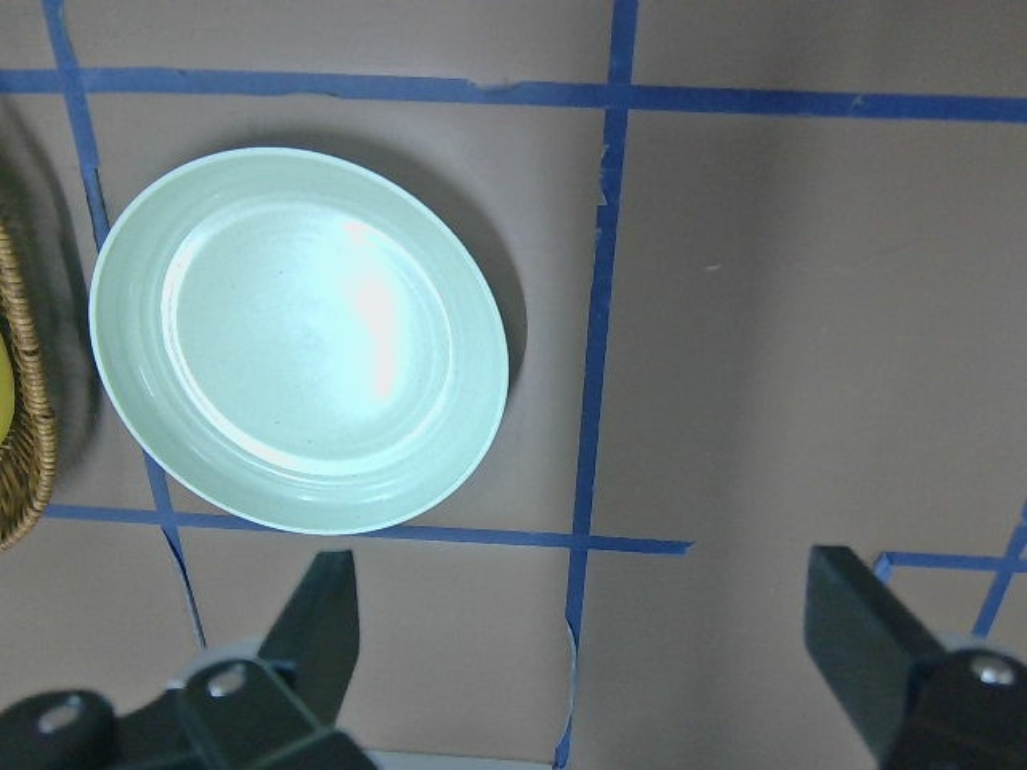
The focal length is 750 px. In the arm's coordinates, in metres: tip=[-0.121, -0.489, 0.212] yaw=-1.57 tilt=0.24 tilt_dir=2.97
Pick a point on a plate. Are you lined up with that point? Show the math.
Plate: at (300, 344)
Going straight down, the gripper lands at: (577, 273)
Error right in the picture ≈ -0.135 m
Error up in the picture ≈ -0.033 m
Picture right, in the arm's axes = (cos(yaw), sin(yaw)) = (cos(-1.57), sin(-1.57)) = (0.001, -1.000)
Picture up, in the arm's axes = (-sin(yaw), cos(yaw)) = (1.000, 0.001)
Move = error right × picture right + error up × picture up = -0.135 × (0.001, -1.000) + (-0.033) × (1.000, 0.001) = (-0.033, 0.135) m
Target = tip + move = (-0.121, -0.489) + (-0.033, 0.135) = (-0.154, -0.354) m
Length of the move = √((-0.033)² + 0.135²) = 0.139 m
Lined up (within 0.02 m)? 0.139 ≥ 0.02, so no
